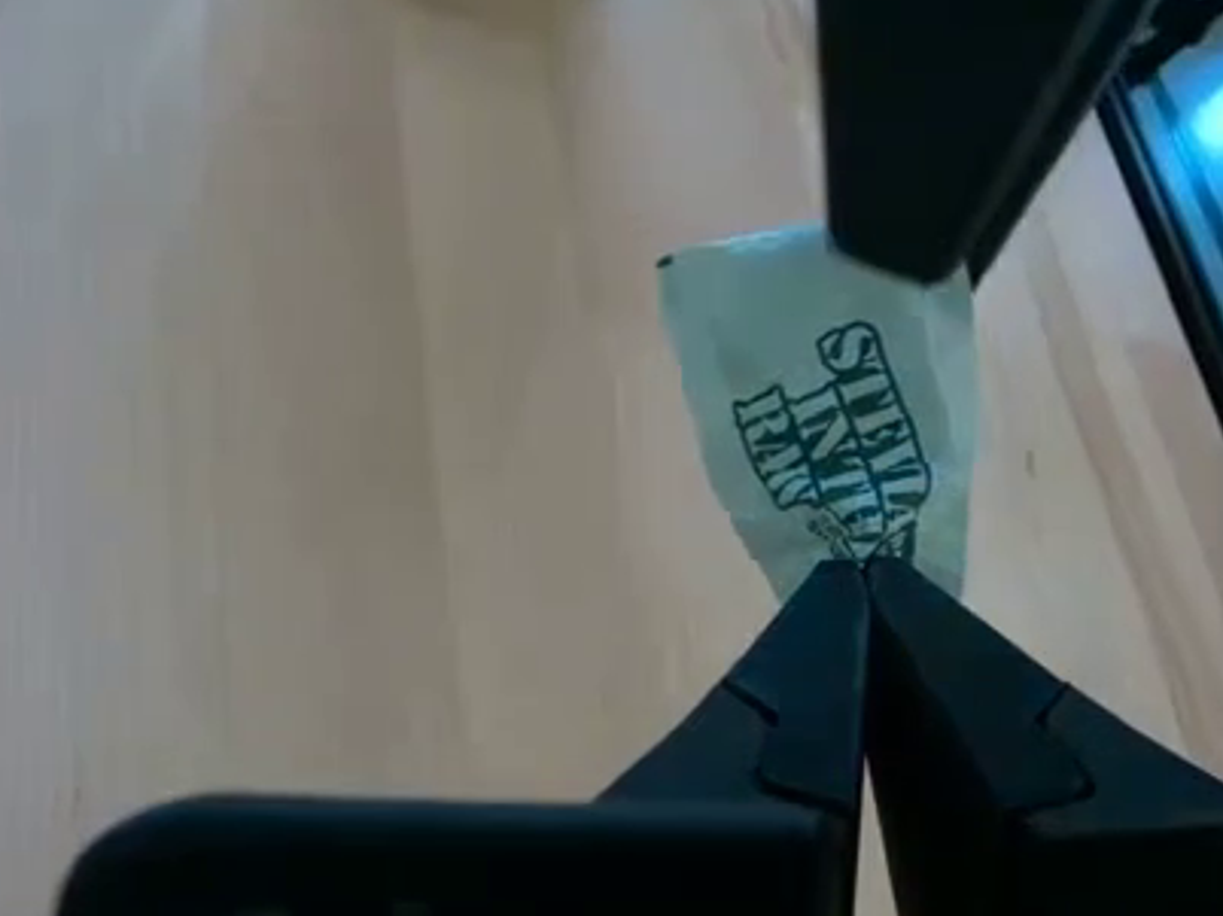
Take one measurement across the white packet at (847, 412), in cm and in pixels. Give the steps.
Physical size ~ 3.1 cm
Endpoints: (691, 415), (973, 410)
Size in the image = sqrt((973 - 691)**2 + (415 - 410)**2) = 282 px
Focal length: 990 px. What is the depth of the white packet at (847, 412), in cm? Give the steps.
Depth = focal length * physical size / size in the image = 990 * 3.1 / 282 = 10.9 cm
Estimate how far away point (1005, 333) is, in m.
0.372
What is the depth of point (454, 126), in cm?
28.4
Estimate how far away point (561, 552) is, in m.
0.248
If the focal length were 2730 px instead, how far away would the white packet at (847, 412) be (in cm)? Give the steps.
Depth = focal length * physical size / size in the image = 2730 * 3.1 / 282 = 30.0 cm
